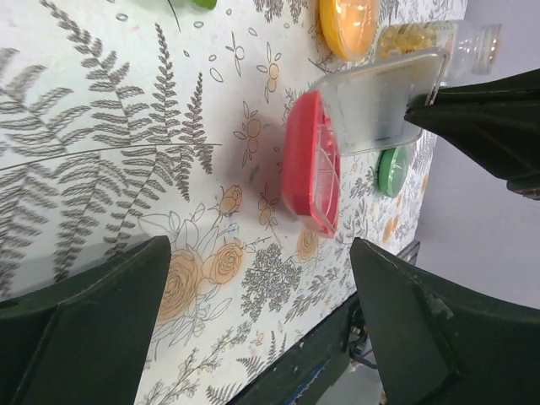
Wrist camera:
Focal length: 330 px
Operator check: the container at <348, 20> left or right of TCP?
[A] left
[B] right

[B]

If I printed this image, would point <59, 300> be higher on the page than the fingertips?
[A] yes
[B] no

[B]

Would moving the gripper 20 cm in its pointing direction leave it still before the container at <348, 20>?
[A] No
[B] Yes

[A]

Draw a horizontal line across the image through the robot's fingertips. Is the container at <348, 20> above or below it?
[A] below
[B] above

[B]

